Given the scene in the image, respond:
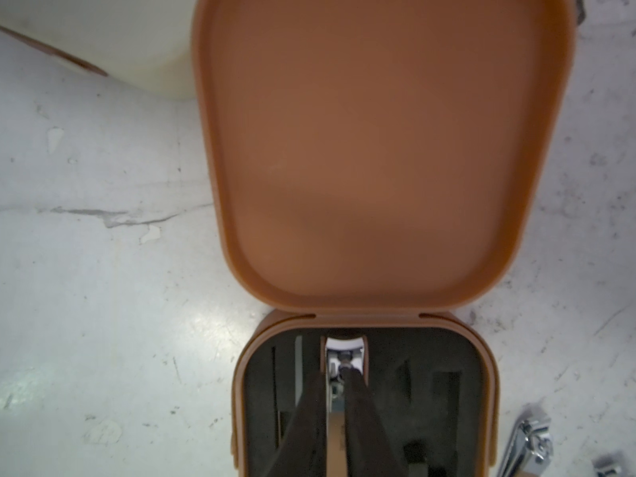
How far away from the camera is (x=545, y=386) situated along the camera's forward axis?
0.127 meters

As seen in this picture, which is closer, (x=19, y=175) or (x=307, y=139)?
(x=307, y=139)

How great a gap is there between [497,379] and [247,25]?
15.3 cm

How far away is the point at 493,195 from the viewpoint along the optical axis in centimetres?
9.2

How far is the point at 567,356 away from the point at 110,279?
22.1cm

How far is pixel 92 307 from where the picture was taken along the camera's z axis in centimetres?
13.1

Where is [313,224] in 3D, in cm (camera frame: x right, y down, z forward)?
(-0.1, -0.5, 10.0)

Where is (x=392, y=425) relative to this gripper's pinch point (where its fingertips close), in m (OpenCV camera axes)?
(0.027, 0.027, 0.020)

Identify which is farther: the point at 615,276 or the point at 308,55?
the point at 615,276

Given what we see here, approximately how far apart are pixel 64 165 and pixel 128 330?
0.075 meters

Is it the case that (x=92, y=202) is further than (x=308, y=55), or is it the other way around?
(x=92, y=202)

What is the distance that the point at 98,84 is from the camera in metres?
0.121

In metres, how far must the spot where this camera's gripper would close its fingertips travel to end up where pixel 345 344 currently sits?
0.016

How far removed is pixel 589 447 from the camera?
5.10 inches

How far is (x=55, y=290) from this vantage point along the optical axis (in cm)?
13.1

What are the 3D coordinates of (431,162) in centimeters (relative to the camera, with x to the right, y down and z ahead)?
(4.0, -2.5, 9.0)

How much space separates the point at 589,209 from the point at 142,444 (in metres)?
0.238

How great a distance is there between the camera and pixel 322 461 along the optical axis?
0.248 ft

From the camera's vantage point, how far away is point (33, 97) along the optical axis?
122mm

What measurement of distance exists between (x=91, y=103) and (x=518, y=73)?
6.61 inches

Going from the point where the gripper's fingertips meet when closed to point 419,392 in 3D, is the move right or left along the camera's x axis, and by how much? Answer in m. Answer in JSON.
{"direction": "right", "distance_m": 0.037}

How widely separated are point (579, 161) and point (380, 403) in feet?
0.446

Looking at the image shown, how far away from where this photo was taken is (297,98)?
88 millimetres

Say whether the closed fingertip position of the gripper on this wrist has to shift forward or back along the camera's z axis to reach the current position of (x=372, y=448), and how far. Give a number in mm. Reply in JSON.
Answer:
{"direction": "back", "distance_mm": 34}

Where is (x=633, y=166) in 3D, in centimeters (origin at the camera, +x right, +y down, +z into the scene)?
(14.6, -3.1, 11.5)
